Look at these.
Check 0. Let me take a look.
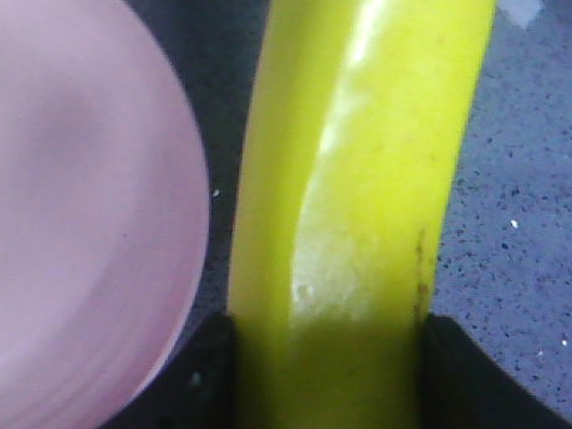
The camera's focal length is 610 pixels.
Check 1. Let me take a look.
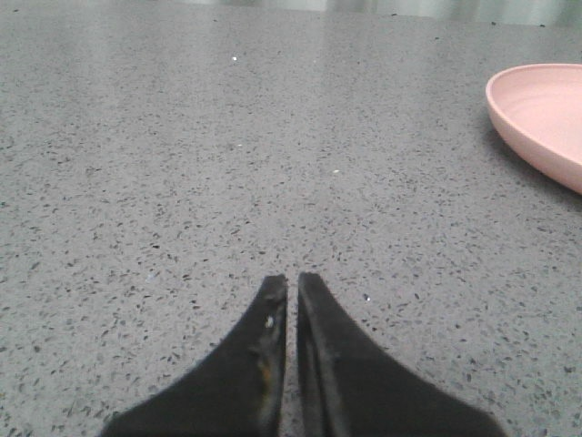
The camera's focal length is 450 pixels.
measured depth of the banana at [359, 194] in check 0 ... 4.4 inches
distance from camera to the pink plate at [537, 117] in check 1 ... 12.5 inches
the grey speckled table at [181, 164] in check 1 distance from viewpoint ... 9.9 inches
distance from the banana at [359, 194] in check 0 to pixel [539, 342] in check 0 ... 7.9 inches
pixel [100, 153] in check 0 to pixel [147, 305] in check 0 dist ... 2.3 inches
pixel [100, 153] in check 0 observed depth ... 9.0 inches
